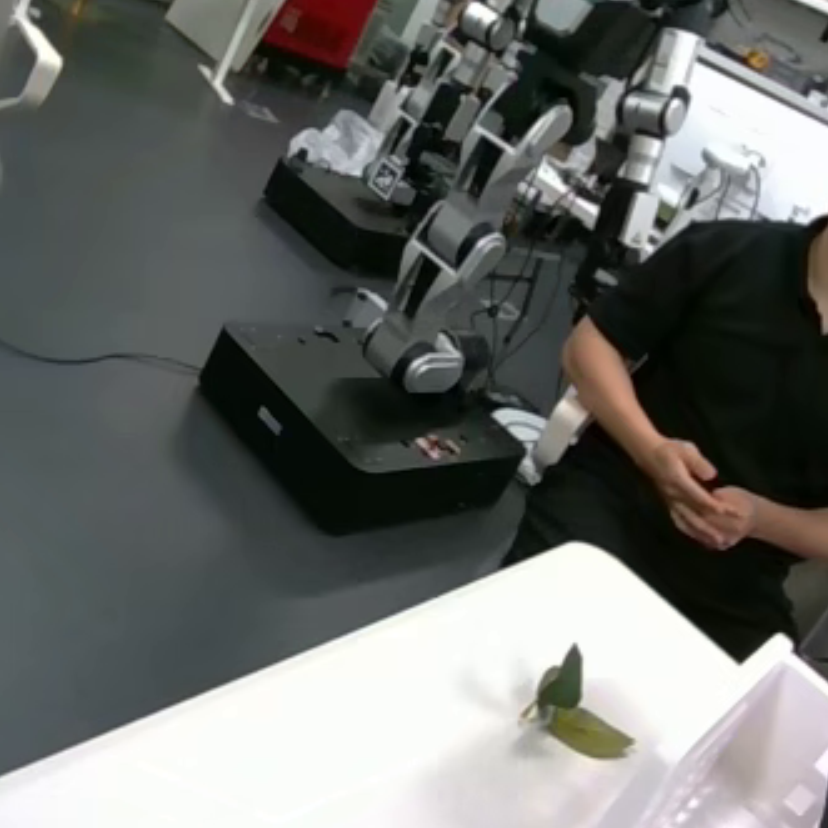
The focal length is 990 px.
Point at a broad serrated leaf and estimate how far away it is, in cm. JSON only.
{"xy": [579, 731], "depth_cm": 74.6}
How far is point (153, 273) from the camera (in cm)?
306.7
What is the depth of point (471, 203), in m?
2.40
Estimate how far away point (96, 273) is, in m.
2.88
